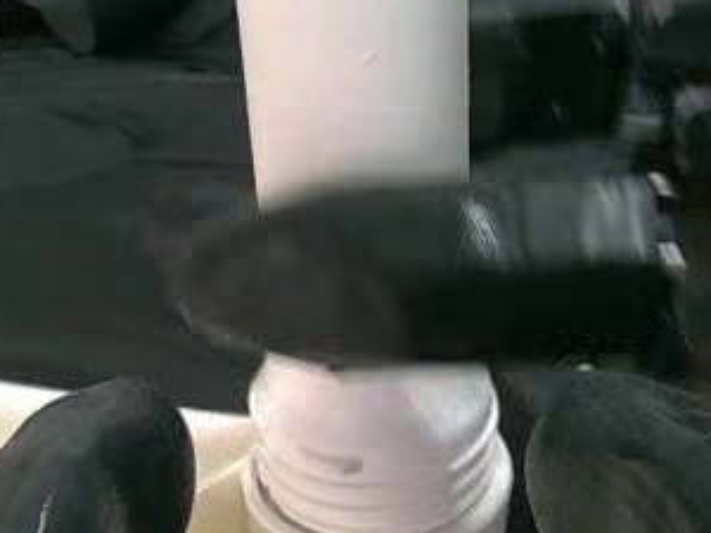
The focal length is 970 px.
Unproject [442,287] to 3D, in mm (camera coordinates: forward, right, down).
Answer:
(120, 10, 3)

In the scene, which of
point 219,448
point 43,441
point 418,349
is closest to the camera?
point 43,441

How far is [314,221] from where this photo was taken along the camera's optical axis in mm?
126

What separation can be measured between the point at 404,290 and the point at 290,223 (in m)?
0.018

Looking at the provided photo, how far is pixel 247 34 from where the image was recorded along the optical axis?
147 millimetres

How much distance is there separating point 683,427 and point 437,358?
0.050 metres

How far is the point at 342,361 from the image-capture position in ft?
0.436

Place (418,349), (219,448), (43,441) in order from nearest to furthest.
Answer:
(43,441) < (418,349) < (219,448)

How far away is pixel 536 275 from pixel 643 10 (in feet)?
0.170

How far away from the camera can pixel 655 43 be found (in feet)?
0.475

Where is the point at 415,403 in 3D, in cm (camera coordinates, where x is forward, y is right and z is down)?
(16.2, 1.0, 2.3)

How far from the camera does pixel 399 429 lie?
0.163m

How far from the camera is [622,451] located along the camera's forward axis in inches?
3.15

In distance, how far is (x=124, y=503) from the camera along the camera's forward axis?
0.080m

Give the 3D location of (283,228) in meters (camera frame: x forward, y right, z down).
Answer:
(0.129, -0.010, -0.005)

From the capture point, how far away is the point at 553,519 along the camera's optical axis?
9.7 centimetres

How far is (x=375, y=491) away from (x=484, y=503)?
25 mm

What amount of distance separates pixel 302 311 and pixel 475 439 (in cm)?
5.7

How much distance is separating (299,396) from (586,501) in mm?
83

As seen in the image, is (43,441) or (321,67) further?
(321,67)

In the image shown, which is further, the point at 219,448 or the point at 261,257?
the point at 219,448

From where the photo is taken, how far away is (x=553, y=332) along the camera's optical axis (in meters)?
0.121

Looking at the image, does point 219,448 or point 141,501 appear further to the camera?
point 219,448
